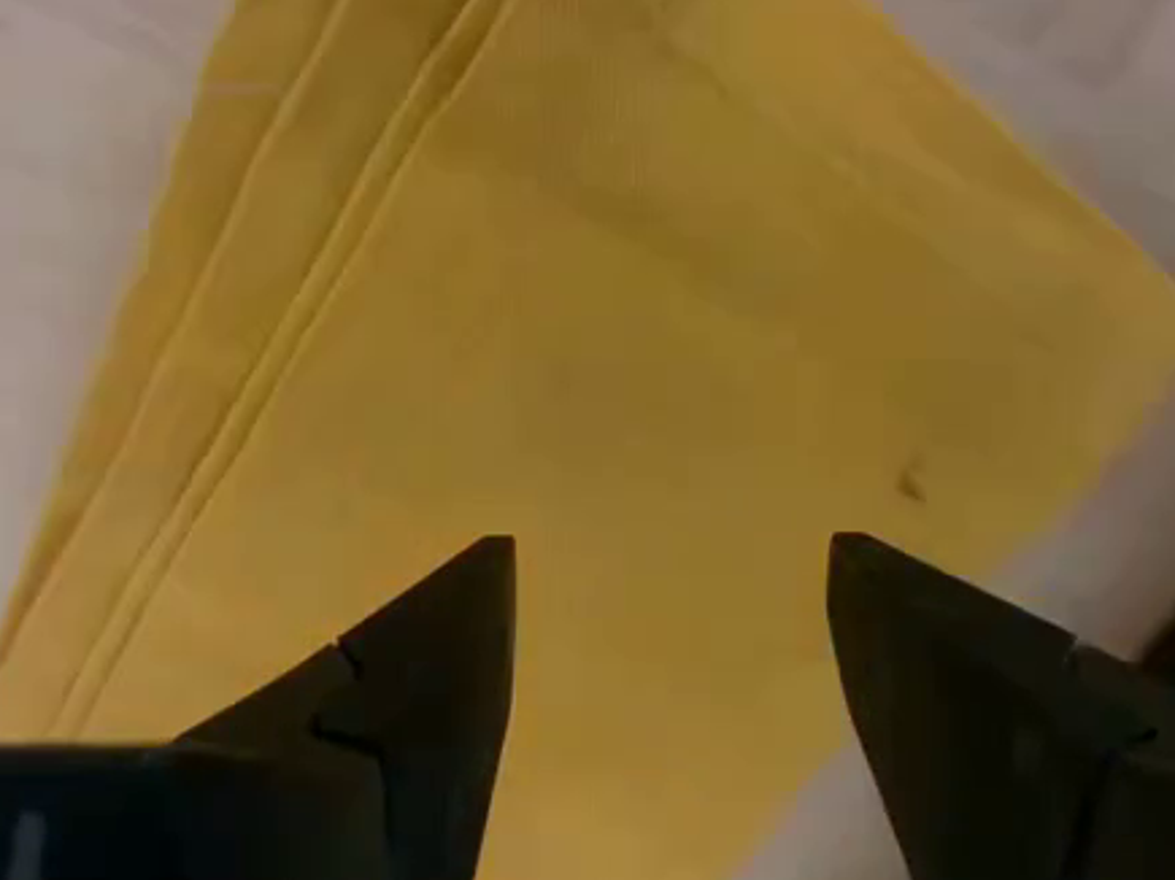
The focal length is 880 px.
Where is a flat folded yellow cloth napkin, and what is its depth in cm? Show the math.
Position in the image: (609, 363)
Endpoints: (144, 246), (994, 558)
Span in the image = √((994 − 144)² + (558 − 246)²) = 905 px
Real span ≈ 13.2 cm
Distance = focal length × real span / span in the image = 880 × 13.2 / 905 = 12.8 cm
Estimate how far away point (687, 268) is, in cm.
11.6
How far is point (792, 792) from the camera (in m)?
0.156
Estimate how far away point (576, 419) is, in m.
0.123
